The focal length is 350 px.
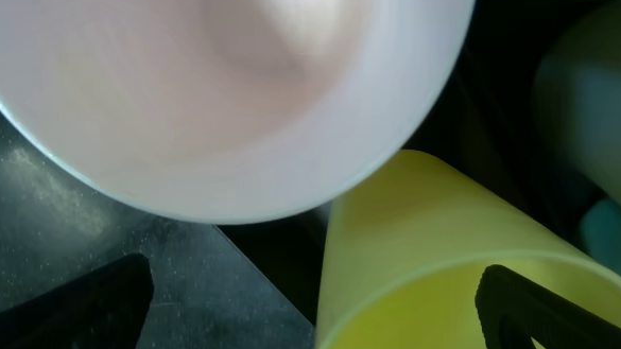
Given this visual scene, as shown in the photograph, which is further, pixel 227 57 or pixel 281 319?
pixel 281 319

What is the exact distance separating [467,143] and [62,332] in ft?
0.52

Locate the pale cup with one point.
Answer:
(208, 81)

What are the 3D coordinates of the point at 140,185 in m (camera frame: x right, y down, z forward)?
(-0.031, 0.002, 0.061)

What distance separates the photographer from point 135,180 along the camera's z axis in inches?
2.42

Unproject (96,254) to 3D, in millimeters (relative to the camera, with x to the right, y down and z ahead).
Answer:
(-107, 40, 166)

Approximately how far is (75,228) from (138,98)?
0.399 ft

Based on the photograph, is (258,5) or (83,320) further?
(258,5)

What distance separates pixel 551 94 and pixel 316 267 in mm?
128

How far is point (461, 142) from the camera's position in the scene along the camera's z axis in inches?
6.19

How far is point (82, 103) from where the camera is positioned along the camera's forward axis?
0.06 m

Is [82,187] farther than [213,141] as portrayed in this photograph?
Yes

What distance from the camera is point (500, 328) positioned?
0.293 ft

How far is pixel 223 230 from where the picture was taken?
164 millimetres

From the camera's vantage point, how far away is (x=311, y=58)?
133 millimetres

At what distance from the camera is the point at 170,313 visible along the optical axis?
7.12 inches

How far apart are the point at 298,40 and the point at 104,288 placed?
10.5cm

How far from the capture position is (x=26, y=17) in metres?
0.06
